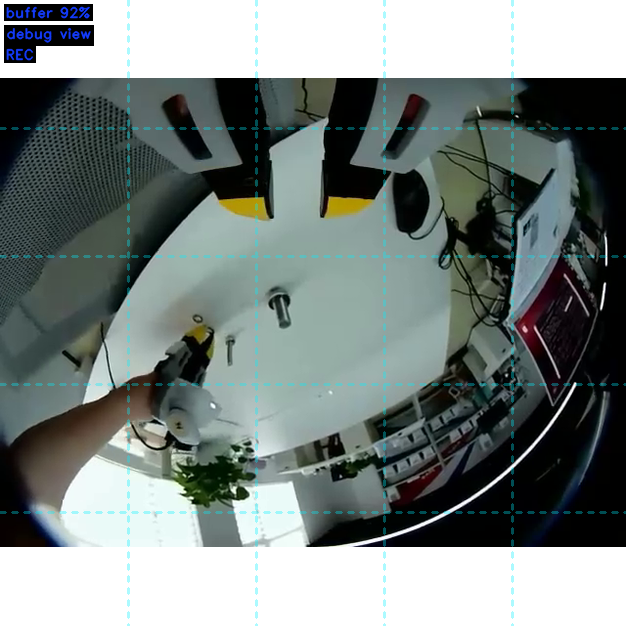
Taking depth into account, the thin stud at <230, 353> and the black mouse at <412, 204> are 39.2cm apart.
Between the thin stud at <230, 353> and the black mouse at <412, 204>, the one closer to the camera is the black mouse.
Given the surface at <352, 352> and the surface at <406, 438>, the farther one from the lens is the surface at <406, 438>.
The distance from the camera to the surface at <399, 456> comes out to 356.1cm.
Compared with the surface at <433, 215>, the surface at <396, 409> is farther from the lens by 364.6cm.
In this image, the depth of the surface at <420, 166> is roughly 22.8cm.
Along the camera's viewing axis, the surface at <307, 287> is 34.2cm out.
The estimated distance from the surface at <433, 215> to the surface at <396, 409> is 480.6cm.
